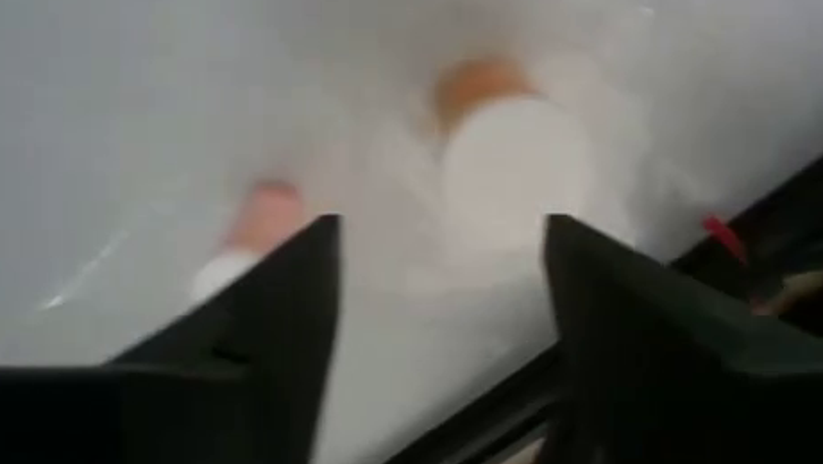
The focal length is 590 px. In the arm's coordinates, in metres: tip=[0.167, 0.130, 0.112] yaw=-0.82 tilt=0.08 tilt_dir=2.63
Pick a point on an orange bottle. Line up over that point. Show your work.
Orange bottle: pixel (505, 160)
Where the gripper would land: (459, 165)
Error right in the picture ~ 0.011 m
Error up in the picture ~ 0.000 m
Picture right, in the arm's axes = (cos(yaw), sin(yaw)) = (cos(-0.82), sin(-0.82)) = (0.682, -0.731)
Picture up, in the arm's axes = (-sin(yaw), cos(yaw)) = (0.731, 0.682)
Move = error right * picture right + error up * picture up = 0.011 * (0.682, -0.731) + 0.000 * (0.731, 0.682) = (0.008, -0.008) m
New position = tip + move = (0.167, 0.130) + (0.008, -0.008) = (0.175, 0.122) m
Distance to move = sqrt(0.008**2 + (-0.008)**2) = 0.011 m
Lined up before moving (within 0.02 m)? 0.011 < 0.02, so yes
